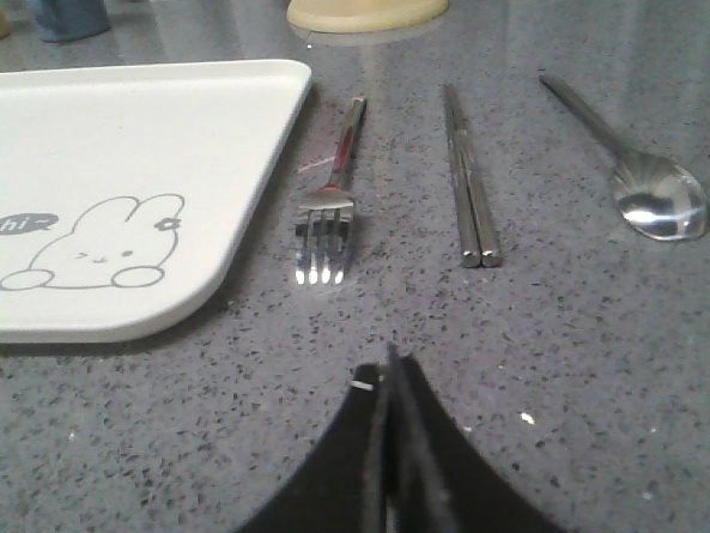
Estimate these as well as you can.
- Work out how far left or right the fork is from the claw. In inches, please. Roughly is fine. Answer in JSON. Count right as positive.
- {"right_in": -1}
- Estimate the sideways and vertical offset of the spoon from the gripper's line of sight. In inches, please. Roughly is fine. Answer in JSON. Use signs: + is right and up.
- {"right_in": 4, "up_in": 0}
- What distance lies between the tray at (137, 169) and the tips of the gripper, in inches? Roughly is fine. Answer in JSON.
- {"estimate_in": 10}
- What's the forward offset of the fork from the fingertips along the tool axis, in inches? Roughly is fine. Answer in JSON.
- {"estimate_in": 5}
